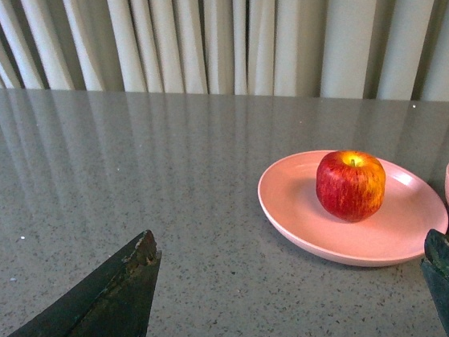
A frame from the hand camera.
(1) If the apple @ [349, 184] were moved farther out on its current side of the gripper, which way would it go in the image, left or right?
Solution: right
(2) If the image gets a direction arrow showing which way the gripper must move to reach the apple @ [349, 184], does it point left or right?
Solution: right
